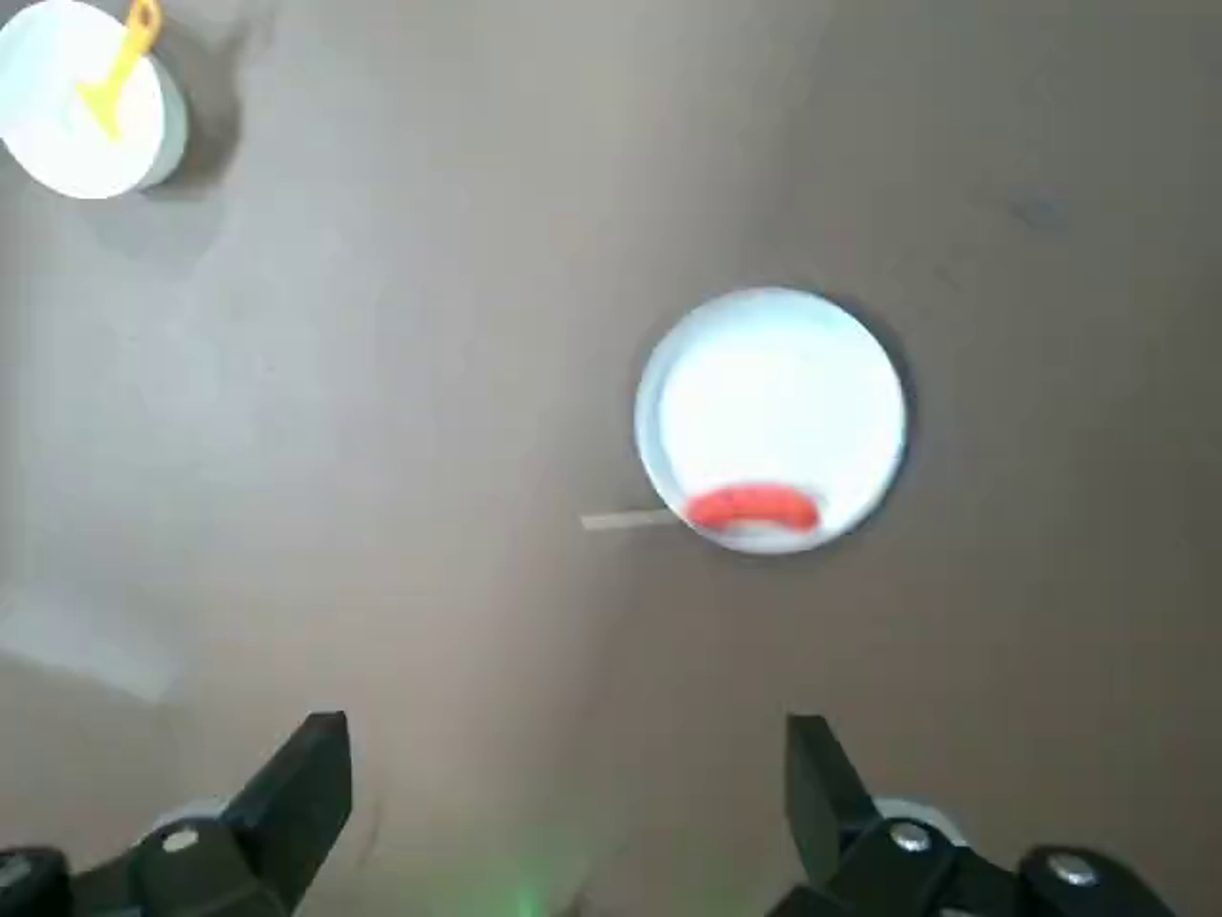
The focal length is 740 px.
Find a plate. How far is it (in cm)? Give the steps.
Position in the image: (770, 394)
Endpoints: (677, 327), (866, 516)
Size in the image = √((866 − 677)² + (516 − 327)²) = 267 px
Actual size ≈ 19.2 cm
Distance from the camera = focal length × actual size / size in the image = 740 × 19.2 / 267 = 53.2 cm
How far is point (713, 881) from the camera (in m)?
0.64
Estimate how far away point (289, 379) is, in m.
0.56
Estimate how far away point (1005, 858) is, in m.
0.61
